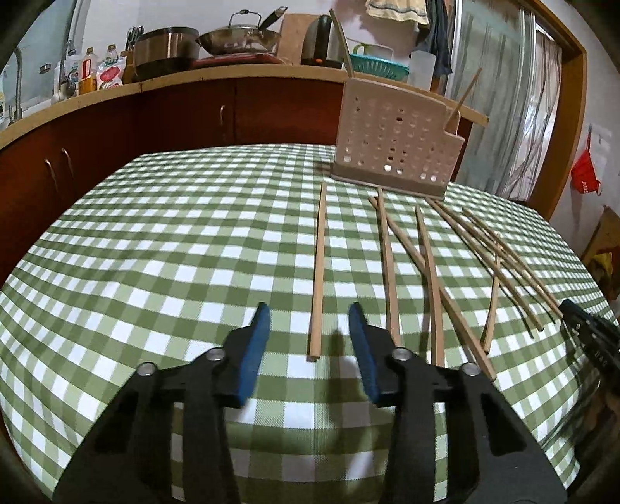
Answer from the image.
1. How far into the scene is the spot at (360,254), counting from the camera? Answer in a sentence.
Relative to the camera, the spot at (360,254) sits at a depth of 19.8cm.
2. Tell me which of the spot at (450,268) and the spot at (386,383) is more distant from the lens. Answer in a sentence.
Ranking the spot at (450,268) and the spot at (386,383) by depth, the farther comes out as the spot at (450,268).
3. Estimate depth: the spot at (194,107). Answer in a sentence.
From the look of it, the spot at (194,107) is 56.5cm from the camera.
